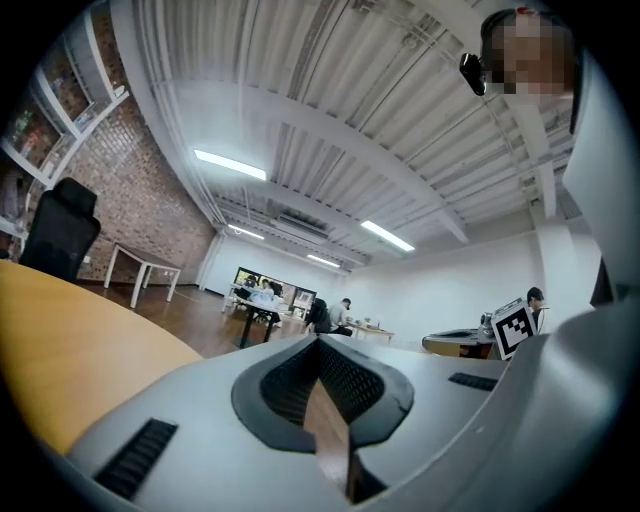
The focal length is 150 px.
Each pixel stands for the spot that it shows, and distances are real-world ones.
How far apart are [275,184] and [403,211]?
244.7 cm

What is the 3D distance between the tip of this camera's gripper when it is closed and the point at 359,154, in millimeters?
1839

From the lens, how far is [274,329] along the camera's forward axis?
3.406m

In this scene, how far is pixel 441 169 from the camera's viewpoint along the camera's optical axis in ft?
4.783

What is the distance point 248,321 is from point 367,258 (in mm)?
4123

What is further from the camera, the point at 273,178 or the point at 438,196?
the point at 273,178

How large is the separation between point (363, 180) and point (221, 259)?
4.863 meters

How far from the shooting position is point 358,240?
4.099m

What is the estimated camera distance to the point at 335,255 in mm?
5219

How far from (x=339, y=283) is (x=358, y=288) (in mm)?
902

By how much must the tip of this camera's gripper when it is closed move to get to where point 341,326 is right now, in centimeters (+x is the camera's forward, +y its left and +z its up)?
(254.5, -45.2, -125.6)

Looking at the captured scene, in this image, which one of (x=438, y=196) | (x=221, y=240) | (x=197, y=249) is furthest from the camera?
(x=221, y=240)

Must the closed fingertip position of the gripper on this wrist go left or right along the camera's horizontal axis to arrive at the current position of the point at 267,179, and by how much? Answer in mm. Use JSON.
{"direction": "left", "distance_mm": 949}

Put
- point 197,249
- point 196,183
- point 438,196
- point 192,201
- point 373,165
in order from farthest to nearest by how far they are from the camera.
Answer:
point 197,249
point 192,201
point 196,183
point 438,196
point 373,165

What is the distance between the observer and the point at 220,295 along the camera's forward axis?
4.580m

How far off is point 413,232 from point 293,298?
4659mm

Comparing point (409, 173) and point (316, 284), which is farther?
point (316, 284)

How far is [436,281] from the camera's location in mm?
2546

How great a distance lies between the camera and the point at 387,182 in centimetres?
200.5

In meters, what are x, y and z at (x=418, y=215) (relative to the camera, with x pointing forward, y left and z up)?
(2.424, -1.864, 0.753)

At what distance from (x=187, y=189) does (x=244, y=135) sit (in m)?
1.928

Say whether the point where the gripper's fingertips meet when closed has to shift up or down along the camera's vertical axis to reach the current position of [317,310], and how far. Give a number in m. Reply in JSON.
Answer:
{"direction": "down", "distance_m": 0.884}

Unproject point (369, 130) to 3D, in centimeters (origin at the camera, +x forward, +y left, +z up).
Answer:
(136.6, -59.4, 142.4)

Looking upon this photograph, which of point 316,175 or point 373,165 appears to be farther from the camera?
point 316,175

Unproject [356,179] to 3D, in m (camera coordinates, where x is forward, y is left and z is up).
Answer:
(2.143, -0.610, 1.187)

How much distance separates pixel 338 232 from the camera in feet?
13.127

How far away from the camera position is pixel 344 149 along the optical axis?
1433 millimetres
